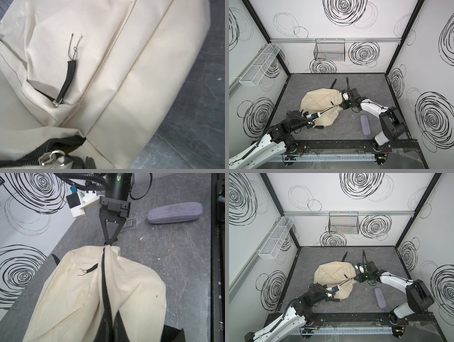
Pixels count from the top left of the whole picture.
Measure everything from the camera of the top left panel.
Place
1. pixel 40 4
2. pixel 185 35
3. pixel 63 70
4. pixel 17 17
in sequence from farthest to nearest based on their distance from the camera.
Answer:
pixel 17 17 → pixel 40 4 → pixel 63 70 → pixel 185 35

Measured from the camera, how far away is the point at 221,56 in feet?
0.54

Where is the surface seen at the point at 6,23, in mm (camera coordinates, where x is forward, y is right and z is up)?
(237, -228, 126)

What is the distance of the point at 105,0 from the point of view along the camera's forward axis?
6.37 inches

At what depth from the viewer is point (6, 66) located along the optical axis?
0.610 ft

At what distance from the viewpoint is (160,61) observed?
0.452 feet

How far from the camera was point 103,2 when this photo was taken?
16.1cm

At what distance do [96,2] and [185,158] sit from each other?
19.5 cm

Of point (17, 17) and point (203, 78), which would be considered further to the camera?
point (17, 17)

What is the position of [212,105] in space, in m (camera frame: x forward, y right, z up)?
(0.156, 0.099, -0.021)

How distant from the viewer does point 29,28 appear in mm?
182

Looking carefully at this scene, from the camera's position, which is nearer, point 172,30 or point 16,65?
point 172,30

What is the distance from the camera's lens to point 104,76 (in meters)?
0.15

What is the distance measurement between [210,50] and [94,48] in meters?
0.12

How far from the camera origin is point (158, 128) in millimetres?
164

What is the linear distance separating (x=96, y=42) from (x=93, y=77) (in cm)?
3.8

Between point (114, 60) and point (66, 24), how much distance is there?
0.265ft
